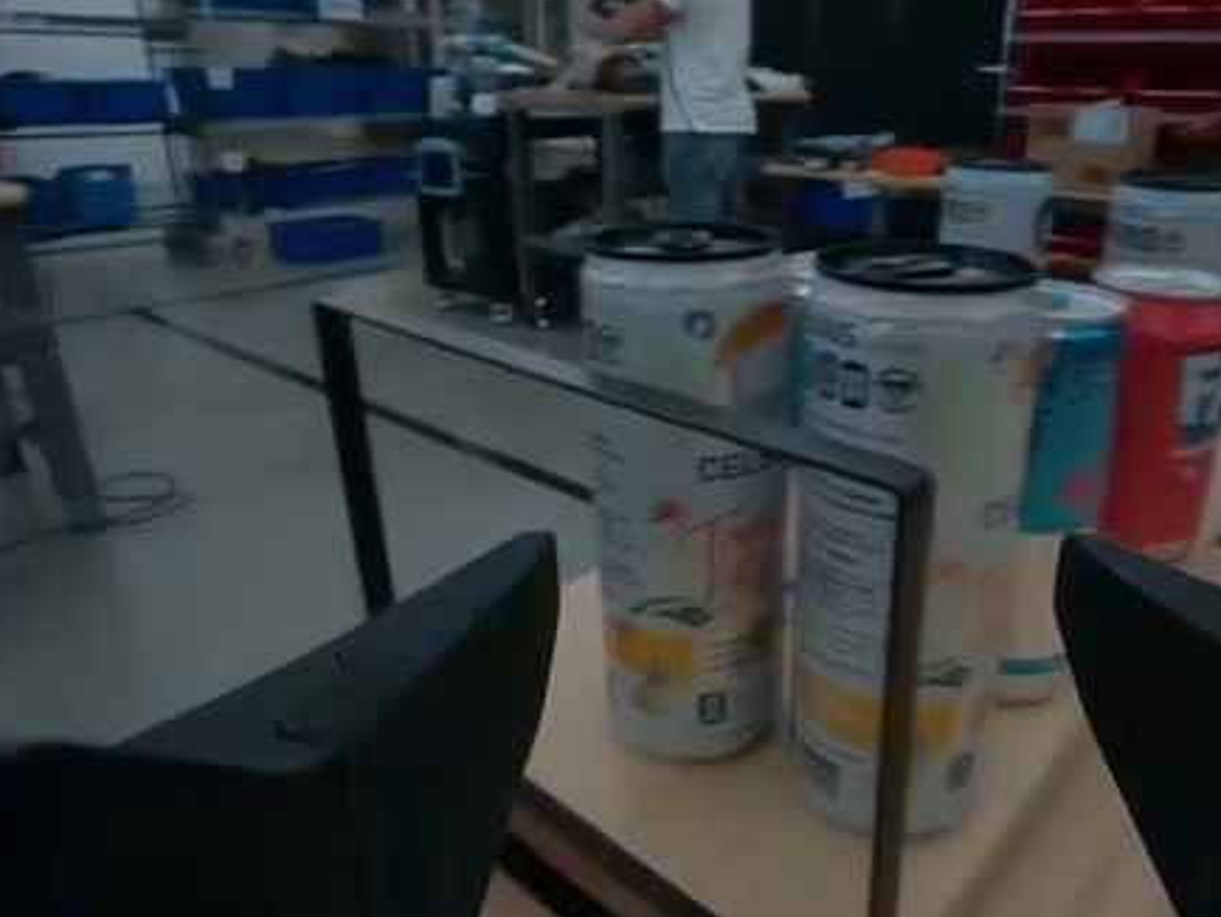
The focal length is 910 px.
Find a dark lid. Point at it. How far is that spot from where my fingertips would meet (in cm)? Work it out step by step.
Where the fingertips would meet: at (828, 584), depth ≈ 11.0 cm
Dark lid: at (901, 265), depth ≈ 22.0 cm
Ahead = object depth − fingertip depth = 22.0 − 11.0 = 11.0 cm
Right of the fingertips ≈ 2.8 cm
Down from the fingertips ≈ -5.7 cm
Distance = √(ahead² + right² + down²) = √(11.0² + 2.8² + (-5.7)²) = 12.7 cm
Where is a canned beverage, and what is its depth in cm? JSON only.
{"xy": [685, 279], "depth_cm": 22.2}
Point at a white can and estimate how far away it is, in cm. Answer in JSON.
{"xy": [1177, 209], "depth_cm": 40.1}
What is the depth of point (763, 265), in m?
0.231
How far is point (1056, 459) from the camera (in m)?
0.273
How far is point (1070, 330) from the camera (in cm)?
26.3
